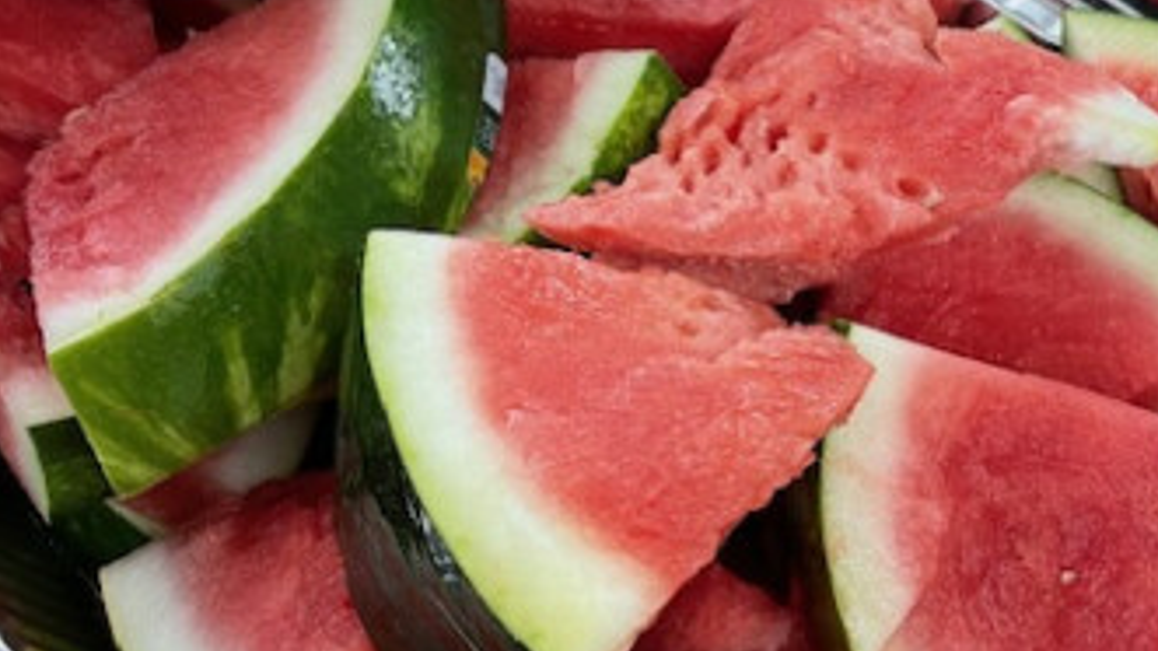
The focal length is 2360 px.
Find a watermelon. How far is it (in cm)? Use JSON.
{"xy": [848, 131], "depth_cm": 59.4}
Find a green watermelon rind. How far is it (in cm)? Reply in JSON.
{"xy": [316, 211], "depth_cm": 53.9}
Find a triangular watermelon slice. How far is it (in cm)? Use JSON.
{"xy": [1037, 565], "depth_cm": 56.8}
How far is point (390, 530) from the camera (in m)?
0.493
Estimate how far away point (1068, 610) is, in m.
0.564
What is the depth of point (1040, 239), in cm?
61.1
